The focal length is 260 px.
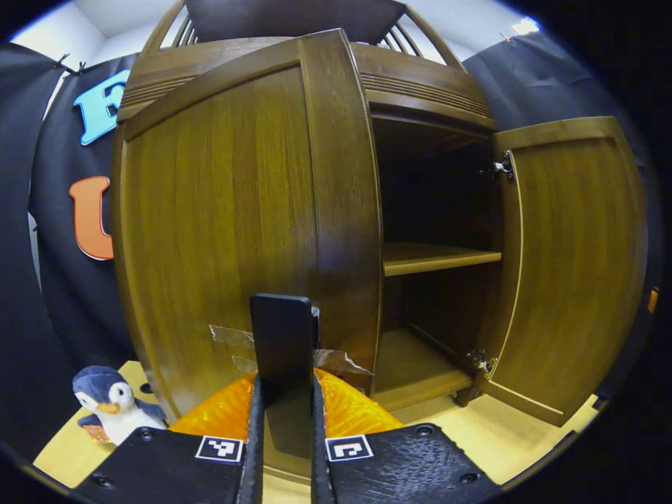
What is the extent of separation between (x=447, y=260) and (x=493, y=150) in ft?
0.733

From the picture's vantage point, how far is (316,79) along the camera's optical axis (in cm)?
13.3

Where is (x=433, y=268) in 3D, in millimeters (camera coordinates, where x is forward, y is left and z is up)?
(283, -114, -21)

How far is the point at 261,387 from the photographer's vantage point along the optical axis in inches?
4.19

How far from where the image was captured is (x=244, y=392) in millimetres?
99

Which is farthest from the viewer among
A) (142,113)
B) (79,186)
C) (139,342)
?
(79,186)

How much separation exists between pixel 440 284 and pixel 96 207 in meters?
0.923

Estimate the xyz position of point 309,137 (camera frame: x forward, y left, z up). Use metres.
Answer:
(0.143, 0.014, 0.080)

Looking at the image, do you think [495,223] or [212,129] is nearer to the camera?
[212,129]

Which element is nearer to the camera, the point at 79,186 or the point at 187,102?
the point at 187,102

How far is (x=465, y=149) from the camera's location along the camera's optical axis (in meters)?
0.373

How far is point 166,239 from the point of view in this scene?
0.187 m

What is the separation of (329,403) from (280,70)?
0.227m

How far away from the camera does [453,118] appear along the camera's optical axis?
28.4cm

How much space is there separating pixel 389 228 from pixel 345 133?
19.72 inches

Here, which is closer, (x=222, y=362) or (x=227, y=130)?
(x=227, y=130)

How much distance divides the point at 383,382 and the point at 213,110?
0.504 metres

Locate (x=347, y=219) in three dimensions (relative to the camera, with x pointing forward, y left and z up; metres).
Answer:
(0.145, -0.007, 0.021)

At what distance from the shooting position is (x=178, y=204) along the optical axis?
178 mm

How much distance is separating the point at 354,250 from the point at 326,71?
0.136m

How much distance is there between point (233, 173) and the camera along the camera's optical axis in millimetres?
162

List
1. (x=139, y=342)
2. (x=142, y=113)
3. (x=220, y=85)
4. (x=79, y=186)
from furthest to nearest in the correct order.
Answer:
(x=79, y=186) → (x=139, y=342) → (x=142, y=113) → (x=220, y=85)

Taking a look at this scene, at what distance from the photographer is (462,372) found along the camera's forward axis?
40.7 cm
